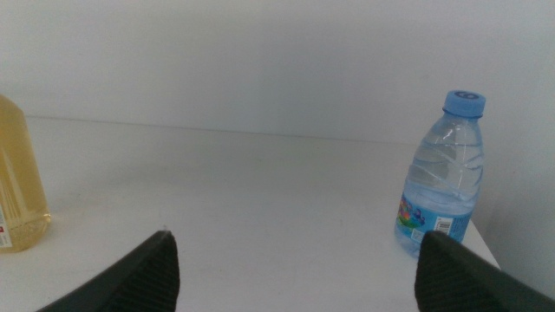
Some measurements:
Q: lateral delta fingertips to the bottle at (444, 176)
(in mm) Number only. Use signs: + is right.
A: +144
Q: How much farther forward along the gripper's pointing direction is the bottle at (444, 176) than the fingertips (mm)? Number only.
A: 227
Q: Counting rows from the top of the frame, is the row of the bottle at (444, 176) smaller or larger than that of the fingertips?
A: smaller
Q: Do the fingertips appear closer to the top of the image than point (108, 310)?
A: yes
